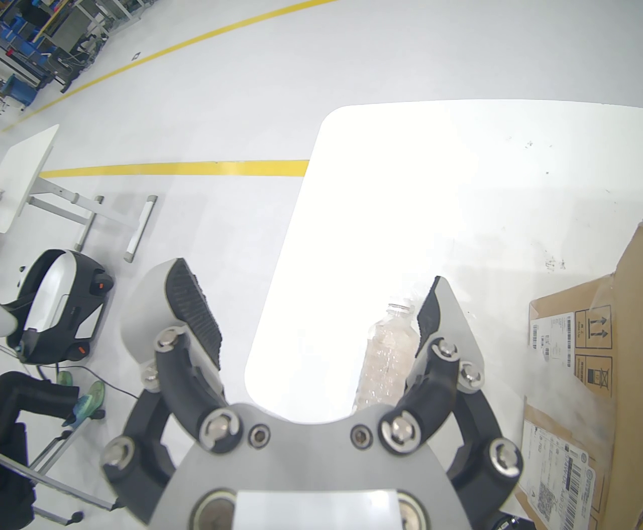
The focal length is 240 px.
Input: Which object lies further away from the lens, the surface at <392, 284> or the surface at <304, 237>? Return JSON.
Output: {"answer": "surface at <304, 237>"}
Input: Say the depth of the surface at <228, 89>. I need it in centimetres. Return JSON.
Output: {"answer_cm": 169.0}
Input: Need depth of the surface at <393, 148> from the camera. I need it in centimetres. Return JSON.
Output: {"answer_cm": 42.9}
Input: Need the farther of the surface at <318, 154> and the surface at <189, 76> from the camera. Return JSON.
Output: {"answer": "surface at <189, 76>"}
